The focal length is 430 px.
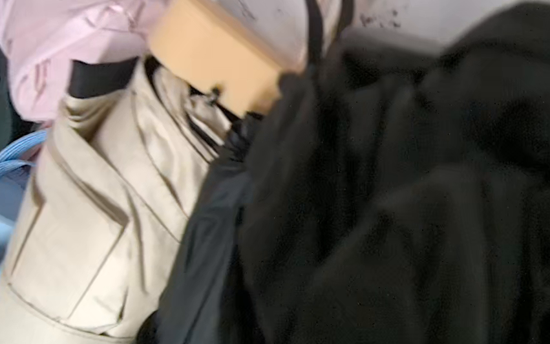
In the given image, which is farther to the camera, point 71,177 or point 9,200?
point 9,200

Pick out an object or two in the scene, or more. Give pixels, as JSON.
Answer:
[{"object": "loose black umbrella", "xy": [441, 268]}]

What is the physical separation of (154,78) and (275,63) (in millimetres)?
44

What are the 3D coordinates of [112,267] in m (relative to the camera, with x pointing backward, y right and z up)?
(-0.174, -0.058, -0.034)

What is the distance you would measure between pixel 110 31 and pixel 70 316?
0.104 meters

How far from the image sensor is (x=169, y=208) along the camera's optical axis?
0.167 meters

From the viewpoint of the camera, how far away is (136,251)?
0.555ft

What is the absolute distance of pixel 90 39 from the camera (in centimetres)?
18.5

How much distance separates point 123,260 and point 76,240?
0.67 inches

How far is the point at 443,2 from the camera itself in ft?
0.504

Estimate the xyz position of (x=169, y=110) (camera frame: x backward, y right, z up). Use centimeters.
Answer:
(-16.3, -3.4, 1.9)

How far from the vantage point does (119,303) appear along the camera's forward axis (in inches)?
7.13

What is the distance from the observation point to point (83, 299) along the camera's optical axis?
7.15 inches

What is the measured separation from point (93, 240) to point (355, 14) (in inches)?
4.94

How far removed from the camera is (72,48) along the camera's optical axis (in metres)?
0.187

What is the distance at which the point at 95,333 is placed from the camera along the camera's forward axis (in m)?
0.191
